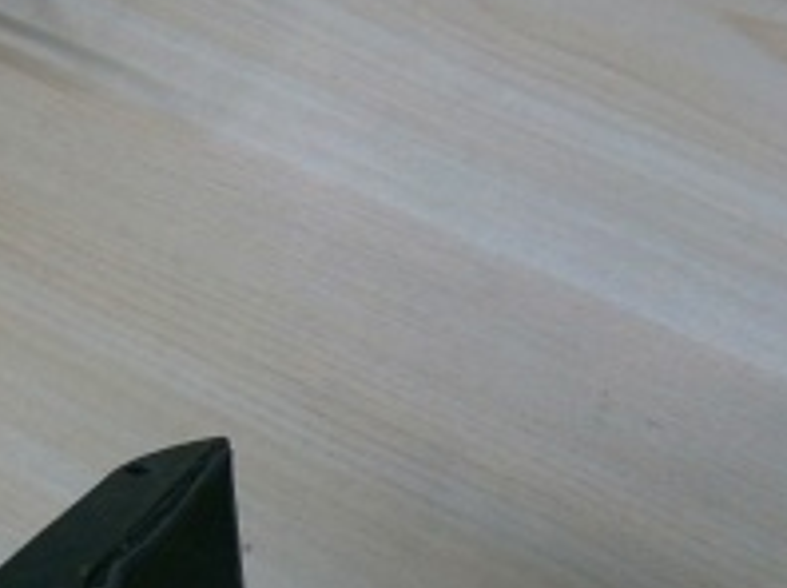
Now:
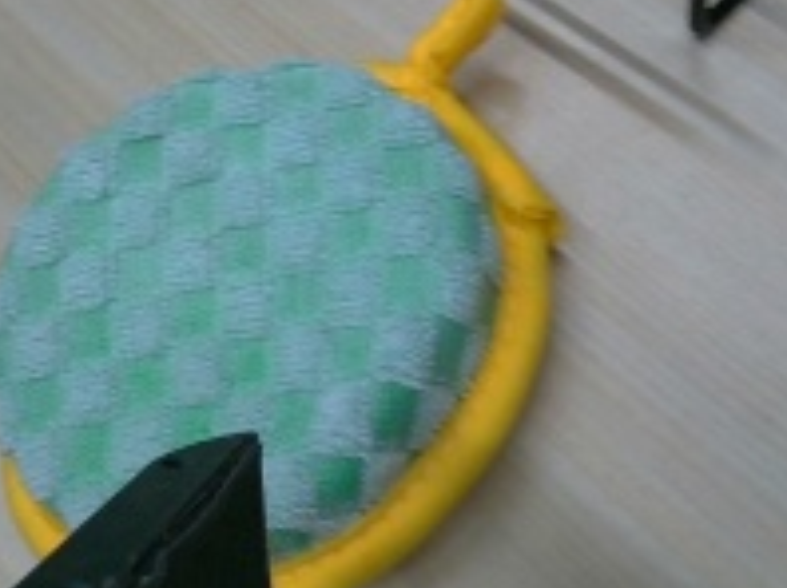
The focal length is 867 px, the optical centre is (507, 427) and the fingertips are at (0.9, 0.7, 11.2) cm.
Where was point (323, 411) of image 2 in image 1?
out of view
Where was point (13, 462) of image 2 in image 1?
out of view
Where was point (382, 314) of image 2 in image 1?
out of view
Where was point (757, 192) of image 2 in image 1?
[115, 110]
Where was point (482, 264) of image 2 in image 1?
out of view
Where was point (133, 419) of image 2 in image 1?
out of view
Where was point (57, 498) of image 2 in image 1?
out of view
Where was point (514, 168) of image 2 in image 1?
out of view
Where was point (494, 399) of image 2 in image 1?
out of view
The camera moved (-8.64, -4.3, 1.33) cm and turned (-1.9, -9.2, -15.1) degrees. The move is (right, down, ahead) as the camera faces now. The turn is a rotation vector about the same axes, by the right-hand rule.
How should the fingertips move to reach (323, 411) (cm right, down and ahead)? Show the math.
Same point in image 1: out of view, so can't triangulate
Depth by eye ≈ 15.1 cm
Right of the camera = (x − centre x) × depth ÷ focal length = (323 − 507) × 15.1 ÷ 867 = -3.2 cm
Down from the camera = (y − centre y) × depth ÷ focal length = (411 − 427) × 15.1 ÷ 867 = -0.3 cm
Offset = (right, down, depth) − fingertips = (-3.2, -0.3, 15.1) − (0.9, 0.7, 11.2) = (-4.1, -1.0, 3.9) cm
Would closing now pinch that exact spot? no
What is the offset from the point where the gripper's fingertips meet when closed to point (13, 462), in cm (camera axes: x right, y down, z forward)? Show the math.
Same point in image 1: out of view, so can't triangulate
Depth by eye ≈ 16.7 cm
Right of the camera = (x − centre x) × depth ÷ focal length = (13 − 507) × 16.7 ÷ 867 = -9.5 cm
Down from the camera = (y − centre y) × depth ÷ focal length = (462 − 427) × 16.7 ÷ 867 = 0.7 cm
Offset = (right, down, depth) − fingertips = (-9.5, 0.7, 16.7) − (0.9, 0.7, 11.2) = (-10.4, 0.0, 5.5) cm
Would closing now pinch that exact spot? no
